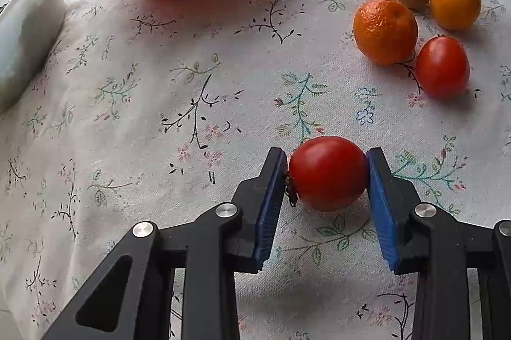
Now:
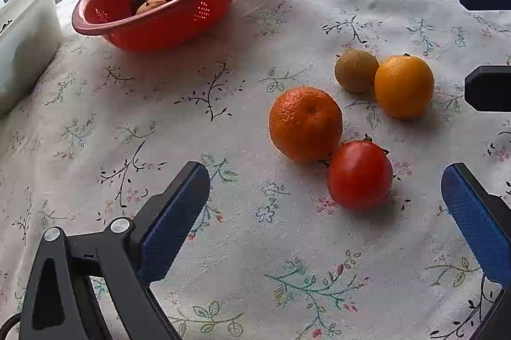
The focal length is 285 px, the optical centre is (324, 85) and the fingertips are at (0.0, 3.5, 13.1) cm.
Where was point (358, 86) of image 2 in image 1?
[414, 2]
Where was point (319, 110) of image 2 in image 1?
[402, 14]
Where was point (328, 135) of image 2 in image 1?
[413, 36]
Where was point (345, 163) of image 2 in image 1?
[433, 57]
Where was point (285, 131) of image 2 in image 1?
[380, 34]
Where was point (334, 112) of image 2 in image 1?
[412, 17]
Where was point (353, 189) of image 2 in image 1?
[446, 78]
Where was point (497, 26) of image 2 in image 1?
out of view
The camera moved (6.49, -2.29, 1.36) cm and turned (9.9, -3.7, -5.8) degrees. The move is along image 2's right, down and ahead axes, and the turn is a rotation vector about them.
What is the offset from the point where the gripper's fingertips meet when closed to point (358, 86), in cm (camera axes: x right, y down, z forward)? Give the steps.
In image 1: (414, 2)
Lens distortion: too large to triangulate
Estimated depth ≈ 19.5 cm
Right of the camera = (x − centre x) × depth / focal length = (358 − 324) × 19.5 / 285 = 2.3 cm
Down from the camera = (y − centre y) × depth / focal length = (86 − 85) × 19.5 / 285 = 0.1 cm
From the fingertips = (right, down, depth) − fingertips = (2.3, 0.1, 19.5) − (0.0, 3.5, 13.1) = (2.3, -3.4, 6.4) cm
Is that point where the fingertips would close? no
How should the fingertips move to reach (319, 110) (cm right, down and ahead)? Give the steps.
In image 1: (402, 14)
Lens distortion: small
With the camera's turn undone = (402, 14) rotated by (-9.9, 3.7, 5.8) degrees = (424, 73)
Disparity in x = 424 − 319 = 105 px
Pixels from centre = 424 − 324 = 100 px
Depth = (focal length × move right − pixels from centre × move ahead) / disparity = (285 × 6.49 − 100 × 1.36) / 105 = (1849.65 − 136) / 105 = 1713.65 / 105 = 16.3 cm
Right of the camera = (x − centre x) × depth / focal length = (319 − 324) × 16.3 / 285 = -0.3 cm
Down from the camera = (y − centre y) × depth / focal length = (110 − 85) × 16.3 / 285 = 1.4 cm
From the fingertips = (right, down, depth) − fingertips = (-0.3, 1.4, 16.3) − (0.0, 3.5, 13.1) = (-0.3, -2.1, 3.2) cm
Is that point where the fingertips would close? no
